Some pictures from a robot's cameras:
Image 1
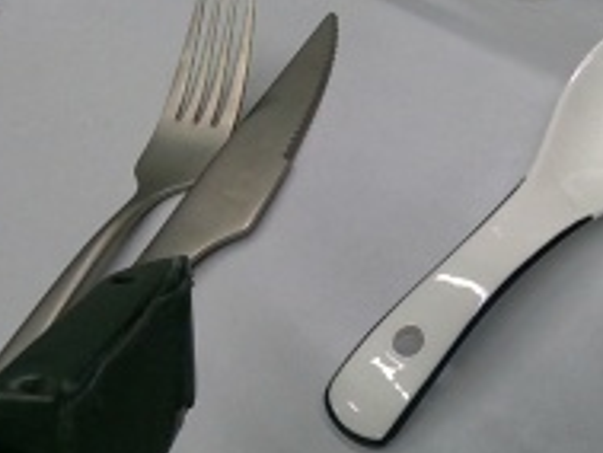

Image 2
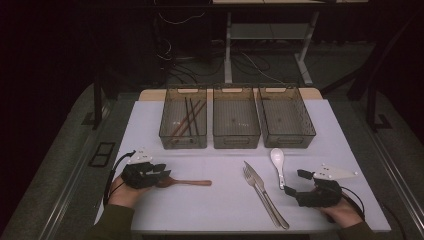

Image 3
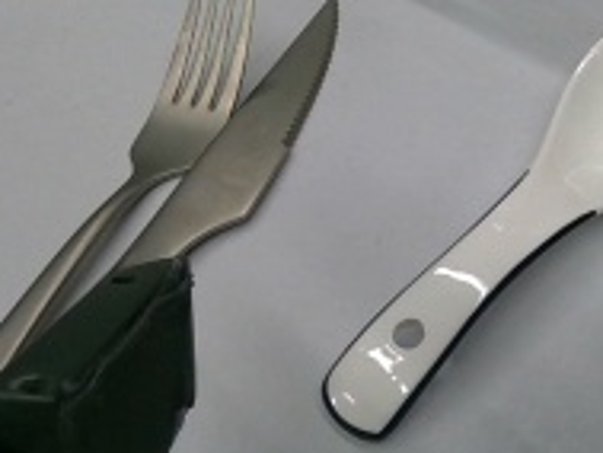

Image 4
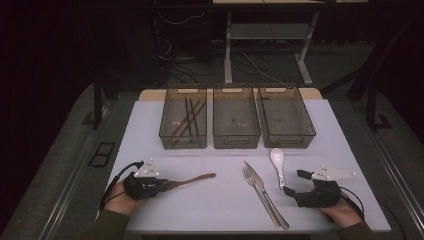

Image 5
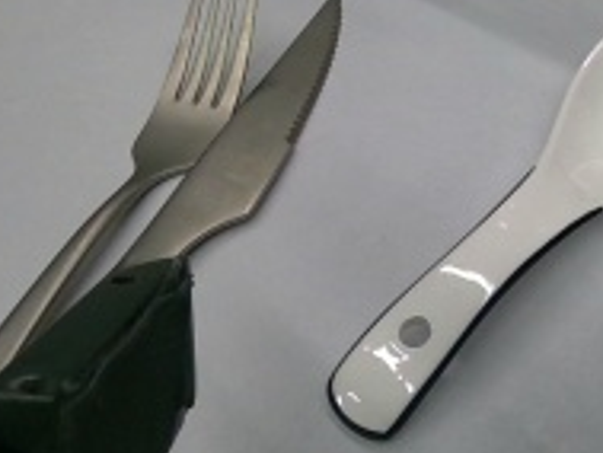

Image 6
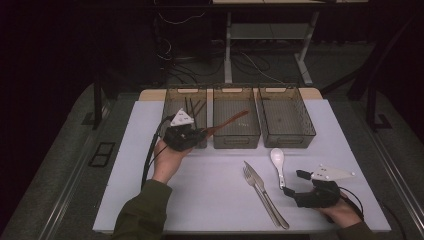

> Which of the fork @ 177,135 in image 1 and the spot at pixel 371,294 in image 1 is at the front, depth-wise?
The spot at pixel 371,294 in image 1
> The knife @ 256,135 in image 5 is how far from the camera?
18.3 centimetres
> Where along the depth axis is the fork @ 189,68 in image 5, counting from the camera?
19.7 centimetres
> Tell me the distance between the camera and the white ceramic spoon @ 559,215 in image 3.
14.2 centimetres
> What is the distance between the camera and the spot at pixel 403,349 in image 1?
13.8 centimetres
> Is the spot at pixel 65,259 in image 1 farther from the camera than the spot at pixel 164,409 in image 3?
Yes
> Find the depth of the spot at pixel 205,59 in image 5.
19.5 centimetres
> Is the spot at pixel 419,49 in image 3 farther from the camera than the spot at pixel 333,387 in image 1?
Yes
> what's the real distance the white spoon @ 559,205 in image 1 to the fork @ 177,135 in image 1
10.6 centimetres
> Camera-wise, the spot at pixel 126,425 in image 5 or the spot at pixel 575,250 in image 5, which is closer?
The spot at pixel 126,425 in image 5
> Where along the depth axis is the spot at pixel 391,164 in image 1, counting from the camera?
17.9 centimetres
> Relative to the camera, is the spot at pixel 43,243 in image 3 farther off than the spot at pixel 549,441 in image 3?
Yes
